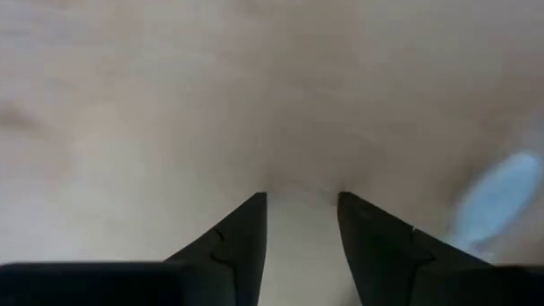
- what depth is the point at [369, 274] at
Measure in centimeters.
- 7.9 cm.
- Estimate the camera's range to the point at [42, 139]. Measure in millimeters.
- 116 mm.
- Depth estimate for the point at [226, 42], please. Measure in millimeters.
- 96 mm.
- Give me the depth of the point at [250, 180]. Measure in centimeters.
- 11.4 cm.
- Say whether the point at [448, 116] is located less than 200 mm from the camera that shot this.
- Yes.
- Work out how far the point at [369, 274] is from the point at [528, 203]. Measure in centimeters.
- 7.6 cm.
